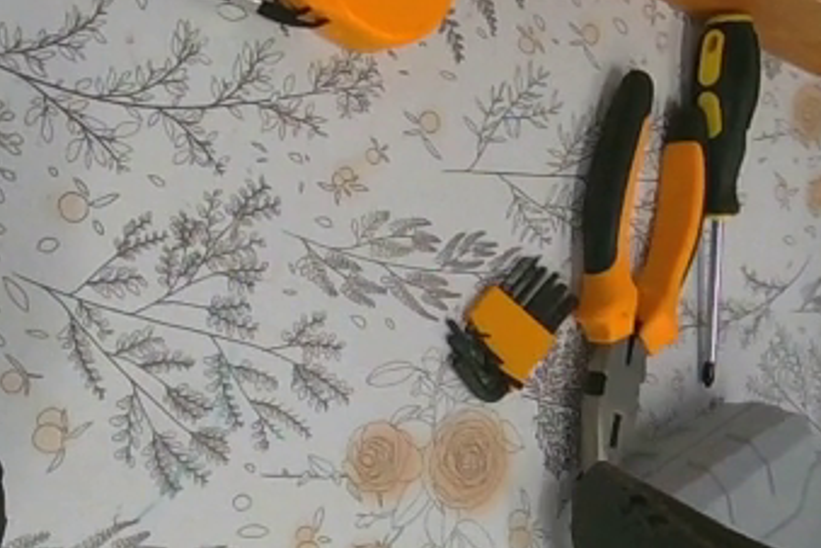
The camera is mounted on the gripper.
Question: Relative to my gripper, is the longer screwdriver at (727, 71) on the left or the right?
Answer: From what I can see, right.

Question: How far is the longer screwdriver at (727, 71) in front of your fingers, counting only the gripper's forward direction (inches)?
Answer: Around 10.1 inches forward.

